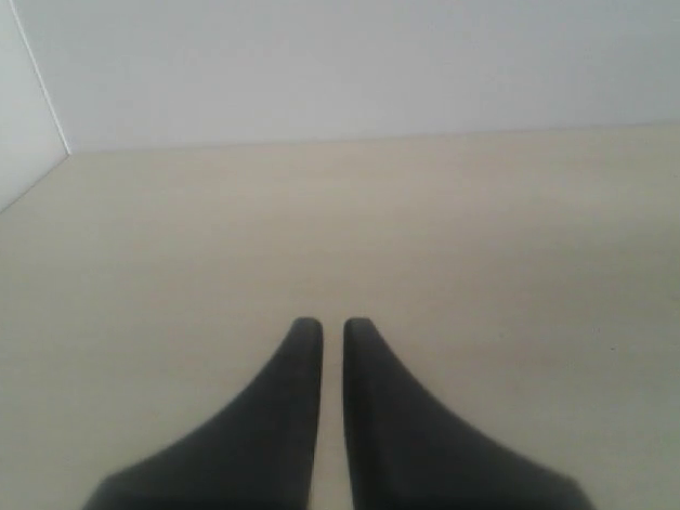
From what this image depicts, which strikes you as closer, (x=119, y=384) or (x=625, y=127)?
(x=119, y=384)

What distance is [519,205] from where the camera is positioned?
519 millimetres

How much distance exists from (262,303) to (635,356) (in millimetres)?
266

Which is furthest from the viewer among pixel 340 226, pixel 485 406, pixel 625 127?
pixel 625 127

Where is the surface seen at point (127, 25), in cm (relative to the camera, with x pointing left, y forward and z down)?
(25.0, 62.1, -27.0)

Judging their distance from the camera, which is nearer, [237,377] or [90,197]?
[237,377]

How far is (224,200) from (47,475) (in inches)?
12.85

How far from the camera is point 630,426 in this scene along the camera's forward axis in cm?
30.9

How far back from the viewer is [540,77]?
0.630 meters

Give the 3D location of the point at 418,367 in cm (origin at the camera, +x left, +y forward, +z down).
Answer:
(-5.3, 36.2, 7.5)

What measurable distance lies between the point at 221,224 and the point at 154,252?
71 millimetres

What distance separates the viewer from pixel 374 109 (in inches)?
26.57

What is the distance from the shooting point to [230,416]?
8.0 cm

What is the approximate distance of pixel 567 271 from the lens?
0.427m

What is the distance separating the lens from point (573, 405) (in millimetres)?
324

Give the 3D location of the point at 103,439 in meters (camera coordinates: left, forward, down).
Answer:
(0.146, 0.337, 0.113)

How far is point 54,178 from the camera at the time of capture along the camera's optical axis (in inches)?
26.65

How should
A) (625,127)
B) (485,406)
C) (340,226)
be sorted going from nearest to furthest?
(485,406)
(340,226)
(625,127)

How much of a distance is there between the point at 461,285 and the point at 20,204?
0.517 m

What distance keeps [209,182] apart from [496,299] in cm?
36.7

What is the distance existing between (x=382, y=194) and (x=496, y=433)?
30.7 centimetres

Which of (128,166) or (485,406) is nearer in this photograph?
(485,406)

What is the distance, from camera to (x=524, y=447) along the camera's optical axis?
0.999ft
